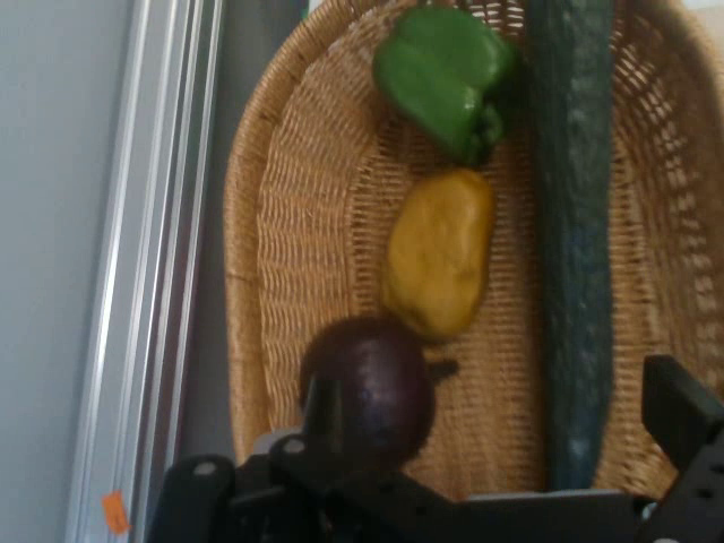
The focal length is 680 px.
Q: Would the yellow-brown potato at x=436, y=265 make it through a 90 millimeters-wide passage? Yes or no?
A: Yes
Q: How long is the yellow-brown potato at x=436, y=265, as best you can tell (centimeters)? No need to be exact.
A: Roughly 9 centimeters.
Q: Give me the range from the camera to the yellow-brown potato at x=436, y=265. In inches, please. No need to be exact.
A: I'd estimate 14 inches.
